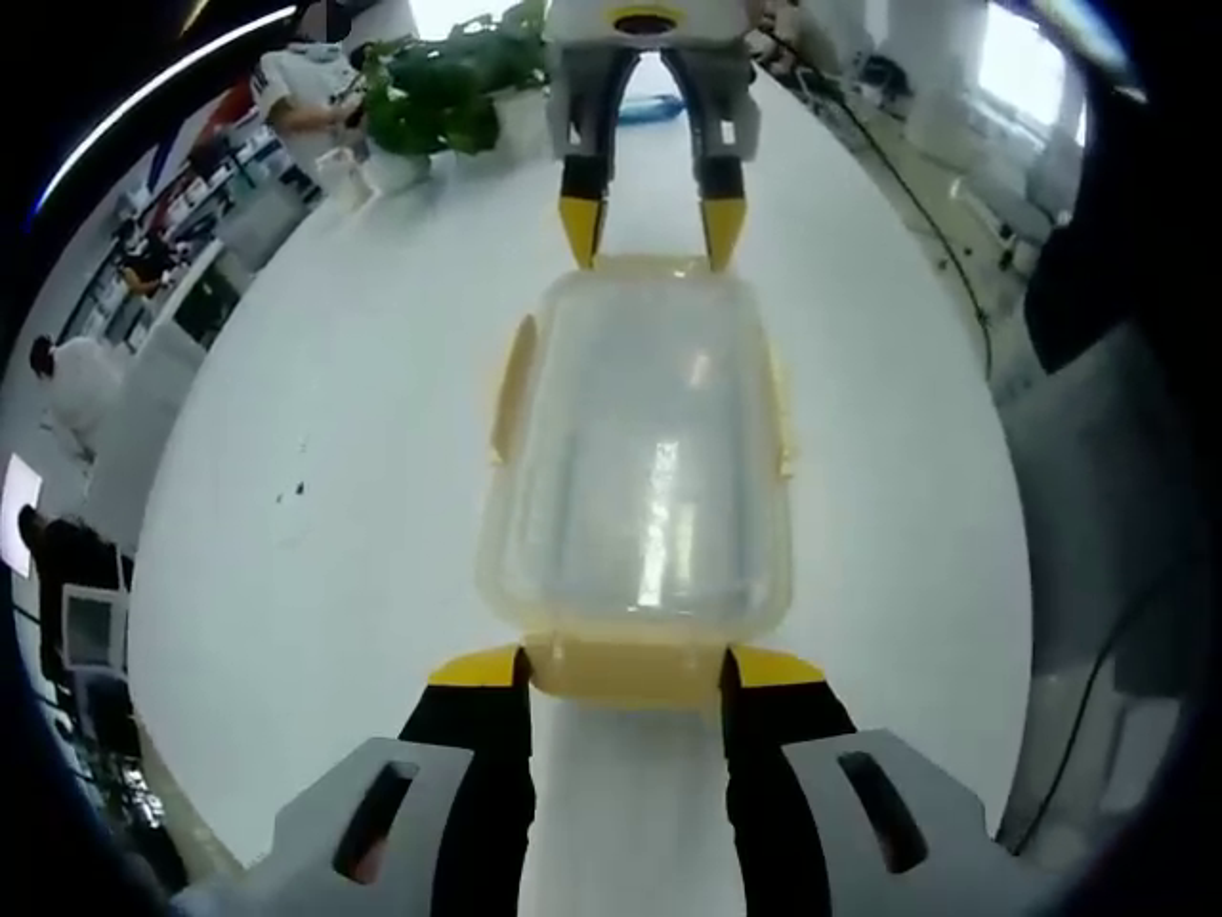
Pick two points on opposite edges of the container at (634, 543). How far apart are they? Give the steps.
Real size ≈ 16.1 cm
Edges: (493, 479), (783, 479)
Size in pixels = 783 − 493 = 290 px
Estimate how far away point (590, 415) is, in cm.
22.3
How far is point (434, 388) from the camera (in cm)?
29.3
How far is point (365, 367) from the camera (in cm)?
32.0
